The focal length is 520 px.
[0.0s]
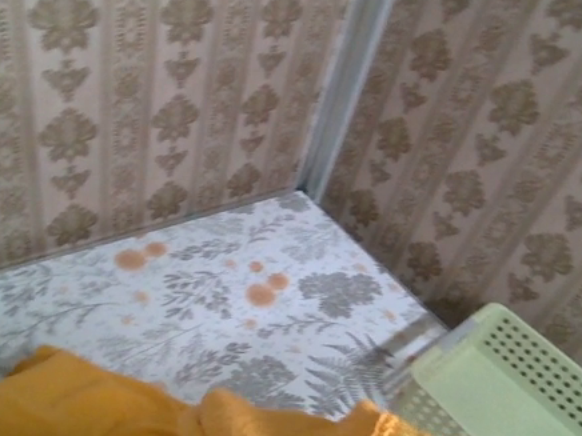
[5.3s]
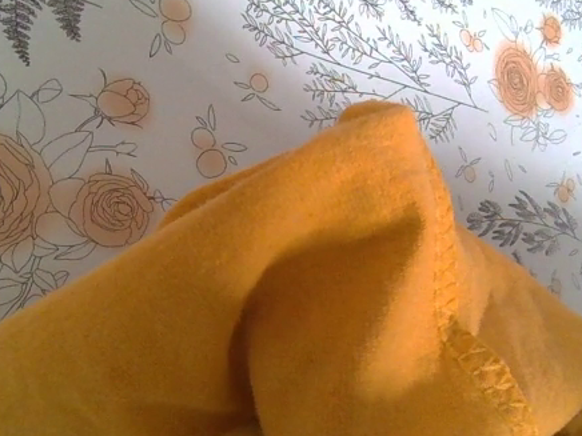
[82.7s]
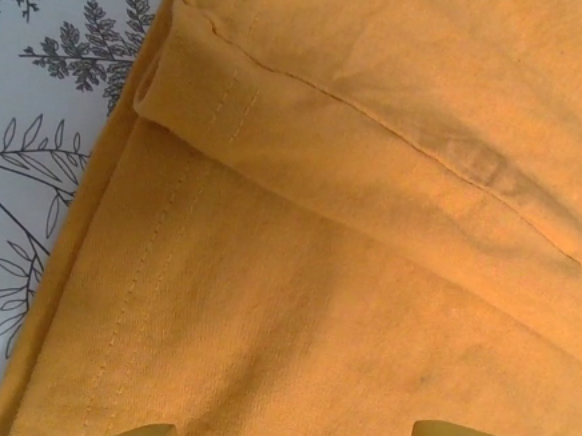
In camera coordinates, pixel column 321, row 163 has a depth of 5.9 in.
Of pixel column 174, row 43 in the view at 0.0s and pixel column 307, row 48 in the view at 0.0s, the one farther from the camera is pixel column 307, row 48 in the view at 0.0s.
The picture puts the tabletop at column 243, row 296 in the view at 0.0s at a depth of 27.3 in.
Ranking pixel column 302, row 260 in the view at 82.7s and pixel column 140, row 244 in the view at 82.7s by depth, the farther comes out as pixel column 302, row 260 in the view at 82.7s.
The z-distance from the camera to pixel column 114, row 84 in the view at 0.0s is 23.7 in.
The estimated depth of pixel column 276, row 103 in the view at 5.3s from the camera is 8.9 in.
